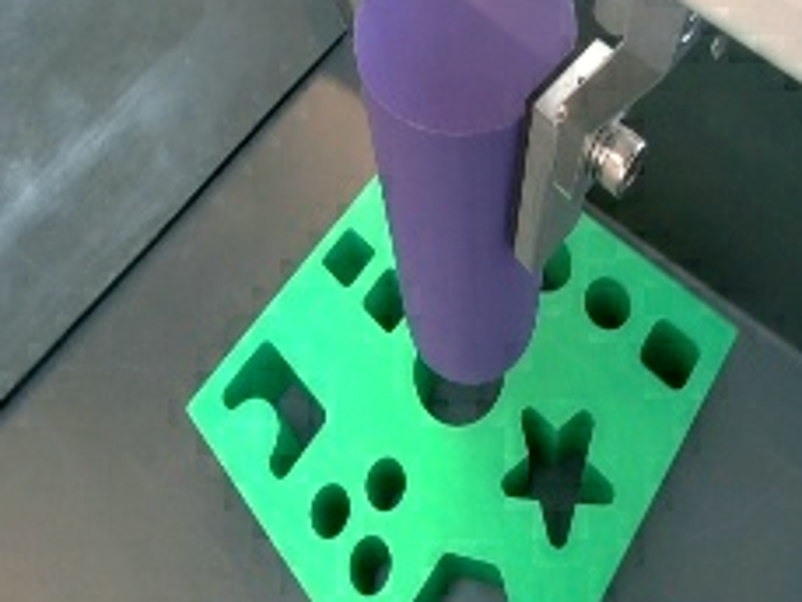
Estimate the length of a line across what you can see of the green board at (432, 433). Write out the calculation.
Actual size ~ 23.9 cm
Edges: (245, 336), (631, 536)
Apparent size = sqrt((631 - 245)**2 + (536 - 336)**2) = 435 px
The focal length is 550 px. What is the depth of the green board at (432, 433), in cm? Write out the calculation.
Distance from the camera = focal length * actual size / apparent size = 550 * 23.9 / 435 = 30.2 cm
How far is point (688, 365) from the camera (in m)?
0.318
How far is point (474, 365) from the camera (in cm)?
18.0
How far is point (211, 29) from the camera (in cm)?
47.6
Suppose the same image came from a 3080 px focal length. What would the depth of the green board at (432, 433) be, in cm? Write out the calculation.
Distance from the camera = focal length * actual size / apparent size = 3080 * 23.9 / 435 = 169.2 cm
